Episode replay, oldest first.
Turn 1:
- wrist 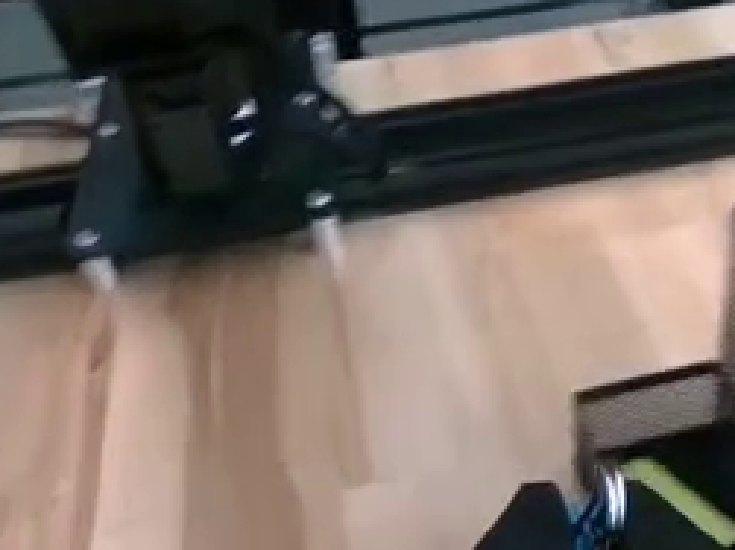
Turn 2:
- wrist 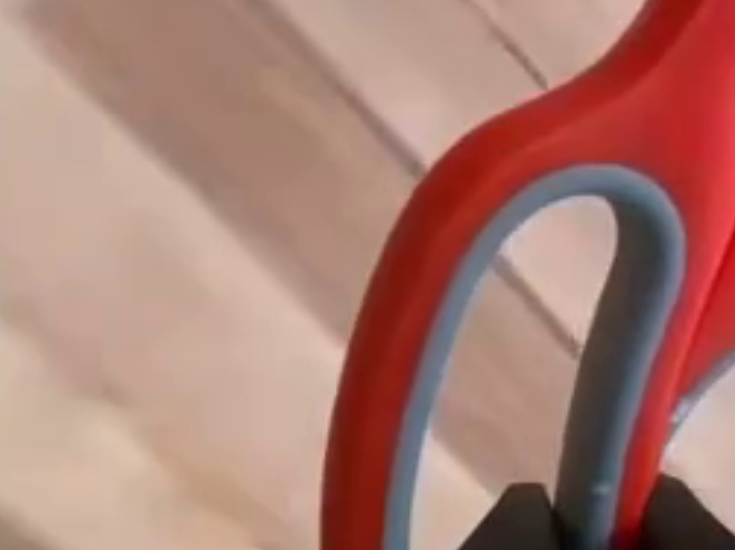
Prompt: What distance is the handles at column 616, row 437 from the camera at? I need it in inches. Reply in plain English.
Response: The handles at column 616, row 437 sits about 3.4 in away.

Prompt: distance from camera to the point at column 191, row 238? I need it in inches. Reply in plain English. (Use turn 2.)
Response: Close to 8.5 in.

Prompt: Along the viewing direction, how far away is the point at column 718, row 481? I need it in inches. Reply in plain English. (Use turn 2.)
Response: 10.1 in or so.

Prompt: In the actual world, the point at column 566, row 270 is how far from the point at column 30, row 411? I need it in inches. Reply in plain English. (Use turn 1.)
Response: Close to 9.2 in.

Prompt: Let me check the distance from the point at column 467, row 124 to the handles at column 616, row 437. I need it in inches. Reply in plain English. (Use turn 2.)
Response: That's roughly 5.5 in.

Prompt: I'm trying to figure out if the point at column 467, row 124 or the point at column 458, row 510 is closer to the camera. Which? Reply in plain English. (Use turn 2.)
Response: The point at column 467, row 124.

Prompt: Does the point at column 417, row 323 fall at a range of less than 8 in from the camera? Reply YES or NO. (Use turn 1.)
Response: NO

